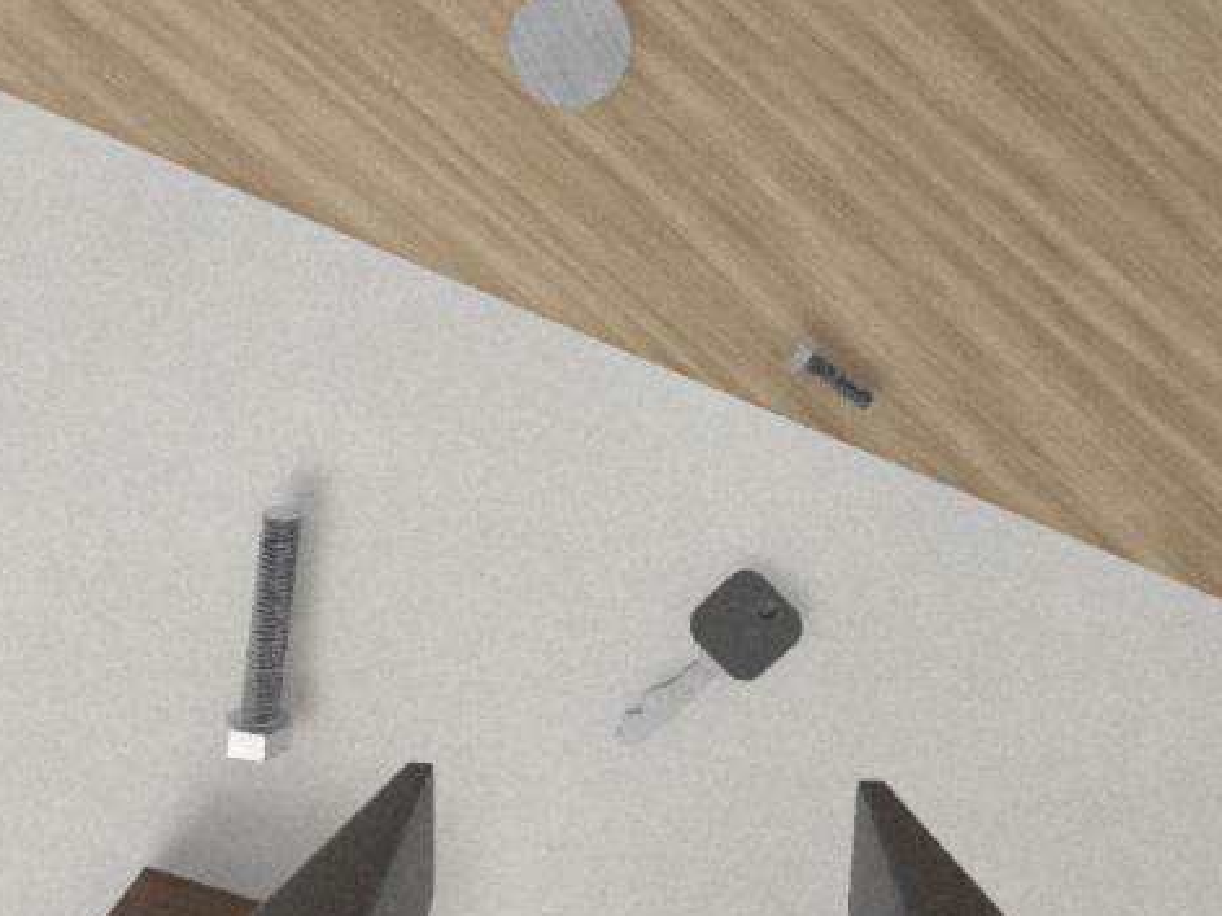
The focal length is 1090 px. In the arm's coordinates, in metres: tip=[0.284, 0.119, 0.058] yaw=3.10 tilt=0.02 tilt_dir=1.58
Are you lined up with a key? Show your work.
Key: at (722, 650)
Going straight down, the gripper lands at: (652, 553)
Offset right in the image ≈ 0.015 m
Offset up in the image ≈ -0.019 m
Image right, in the arm's axes = (cos(yaw), sin(yaw)) = (cos(3.10), sin(3.10)) = (-0.999, 0.042)
Image up, in the arm's axes = (-sin(yaw), cos(yaw)) = (-0.042, -0.999)
Move = offset right * image right + offset up * image up = 0.015 * (-0.999, 0.042) + (-0.019) * (-0.042, -0.999) = (-0.014, 0.020) m
New position = tip + move = (0.284, 0.119) + (-0.014, 0.020) = (0.270, 0.139) m
Length of the move = sqrt((-0.014)^2 + 0.020^2) = 0.024 m
Lined up (within 0.02 m)? 0.024 >= 0.02, so no
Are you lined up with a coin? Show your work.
Coin: at (569, 45)
Going straight down, the gripper lands at: (652, 553)
Offset right in the image ≈ -0.019 m
Offset up in the image ≈ 0.100 m
Image right, in the arm's axes = (cos(yaw), sin(yaw)) = (cos(3.10), sin(3.10)) = (-0.999, 0.042)
Image up, in the arm's axes = (-sin(yaw), cos(yaw)) = (-0.042, -0.999)
Move = offset right * image right + offset up * image up = -0.019 * (-0.999, 0.042) + 0.100 * (-0.042, -0.999) = (0.015, -0.101) m
New position = tip + move = (0.284, 0.119) + (0.015, -0.101) = (0.299, 0.018) m
Length of the move = sqrt(0.015^2 + (-0.101)^2) = 0.102 m
Lined up (within 0.02 m)? 0.102 >= 0.02, so no
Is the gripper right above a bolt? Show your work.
Bolt: at (826, 372)
Going straight down, the gripper lands at: (652, 553)
Offset right in the image ≈ 0.032 m
Offset up in the image ≈ 0.040 m
Image right, in the arm's axes = (cos(yaw), sin(yaw)) = (cos(3.10), sin(3.10)) = (-0.999, 0.042)
Image up, in the arm's axes = (-sin(yaw), cos(yaw)) = (-0.042, -0.999)
Move = offset right * image right + offset up * image up = 0.032 * (-0.999, 0.042) + 0.040 * (-0.042, -0.999) = (-0.034, -0.039) m
New position = tip + move = (0.284, 0.119) + (-0.034, -0.039) = (0.250, 0.080) m
Length of the move = sqrt((-0.034)^2 + (-0.039)^2) = 0.052 m
Lined up (within 0.02 m)? 0.052 >= 0.02, so no
